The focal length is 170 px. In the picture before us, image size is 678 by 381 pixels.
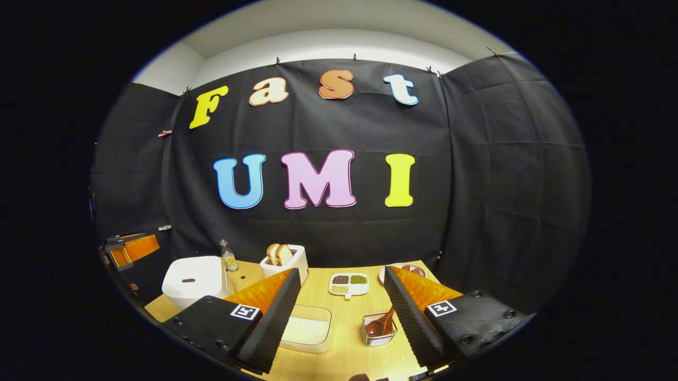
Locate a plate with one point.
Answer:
(382, 276)

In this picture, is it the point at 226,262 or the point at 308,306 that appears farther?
the point at 226,262

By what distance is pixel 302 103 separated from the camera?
29.81 inches

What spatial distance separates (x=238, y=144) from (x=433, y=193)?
110.5 centimetres

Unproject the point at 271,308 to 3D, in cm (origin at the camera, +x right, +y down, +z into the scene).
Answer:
(-4.0, 7.7, 7.2)

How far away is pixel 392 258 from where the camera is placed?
2.843 feet

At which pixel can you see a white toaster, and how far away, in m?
(300, 264), 0.612 m

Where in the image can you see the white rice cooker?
(194, 280)

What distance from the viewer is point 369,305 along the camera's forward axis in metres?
0.454

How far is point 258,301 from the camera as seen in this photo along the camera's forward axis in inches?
3.05

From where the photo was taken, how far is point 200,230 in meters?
0.691

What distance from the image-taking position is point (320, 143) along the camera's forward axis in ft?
2.598

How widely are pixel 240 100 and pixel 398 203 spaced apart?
1.094 metres

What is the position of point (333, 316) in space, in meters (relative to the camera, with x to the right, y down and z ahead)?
(-0.018, 0.449, 0.409)

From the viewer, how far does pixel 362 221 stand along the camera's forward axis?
33.04 inches

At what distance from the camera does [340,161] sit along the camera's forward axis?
31.80 inches

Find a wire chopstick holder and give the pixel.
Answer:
(379,328)

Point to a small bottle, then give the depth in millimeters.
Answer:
(229, 259), 639 millimeters

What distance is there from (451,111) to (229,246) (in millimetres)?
1669

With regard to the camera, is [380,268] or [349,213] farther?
[349,213]

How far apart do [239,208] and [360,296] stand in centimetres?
75.8

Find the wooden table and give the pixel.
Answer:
(350, 360)

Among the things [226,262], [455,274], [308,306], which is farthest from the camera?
[455,274]
